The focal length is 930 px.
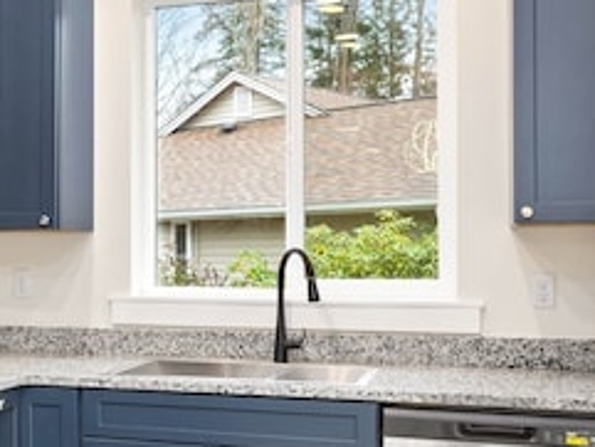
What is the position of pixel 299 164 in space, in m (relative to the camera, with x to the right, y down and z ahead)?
(0.00, -0.22, 3.53)

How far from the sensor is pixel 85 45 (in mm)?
3465

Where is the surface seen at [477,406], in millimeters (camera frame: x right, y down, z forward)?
(487, 506, 2640)

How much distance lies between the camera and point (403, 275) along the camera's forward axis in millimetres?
3410

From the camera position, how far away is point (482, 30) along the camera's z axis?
10.8 ft

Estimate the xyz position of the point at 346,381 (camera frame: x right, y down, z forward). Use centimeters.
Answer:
(15, 49, 290)

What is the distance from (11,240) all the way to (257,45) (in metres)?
1.23

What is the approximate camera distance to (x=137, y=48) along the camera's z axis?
11.7 ft

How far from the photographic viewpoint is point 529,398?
8.55ft

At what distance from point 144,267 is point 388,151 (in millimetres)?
1021

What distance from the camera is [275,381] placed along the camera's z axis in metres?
2.77

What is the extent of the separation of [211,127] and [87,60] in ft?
1.76

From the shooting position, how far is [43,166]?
3229 mm

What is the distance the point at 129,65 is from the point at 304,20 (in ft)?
2.24

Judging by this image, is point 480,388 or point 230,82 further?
point 230,82

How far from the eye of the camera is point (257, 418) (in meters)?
2.74

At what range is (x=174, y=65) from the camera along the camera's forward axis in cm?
365

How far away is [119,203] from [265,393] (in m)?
1.15

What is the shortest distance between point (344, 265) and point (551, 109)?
93 cm

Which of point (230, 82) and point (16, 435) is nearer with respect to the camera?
point (16, 435)

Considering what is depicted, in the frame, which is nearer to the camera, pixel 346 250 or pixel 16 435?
pixel 16 435
